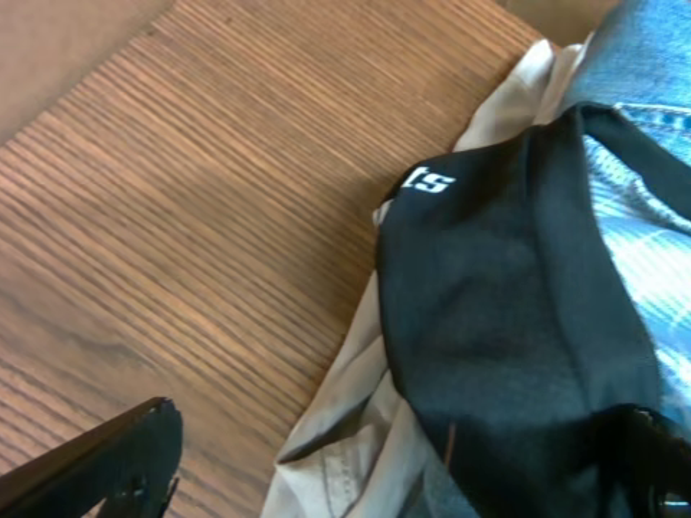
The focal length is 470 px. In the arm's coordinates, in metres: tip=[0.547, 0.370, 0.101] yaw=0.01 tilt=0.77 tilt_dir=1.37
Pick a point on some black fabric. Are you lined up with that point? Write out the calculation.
Black fabric: pixel (516, 338)
Where the gripper would land if lowered vertically: (361, 416)
Gap right in the image: about 0.025 m
Gap up in the image: about 0.018 m
Image right, in the arm's axes = (cos(yaw), sin(yaw)) = (cos(0.01), sin(0.01)) = (1.000, 0.010)
Image up, in the arm's axes = (-sin(yaw), cos(yaw)) = (-0.010, 1.000)
Move = gap right * image right + gap up * image up = 0.025 * (1.000, 0.010) + 0.018 * (-0.010, 1.000) = (0.025, 0.018) m
Goal = tip + move = (0.547, 0.370) + (0.025, 0.018) = (0.572, 0.388) m
Distance to move = sqrt(0.025^2 + 0.018^2) = 0.031 m
Lined up (within 0.02 m)? 0.031 >= 0.02, so no
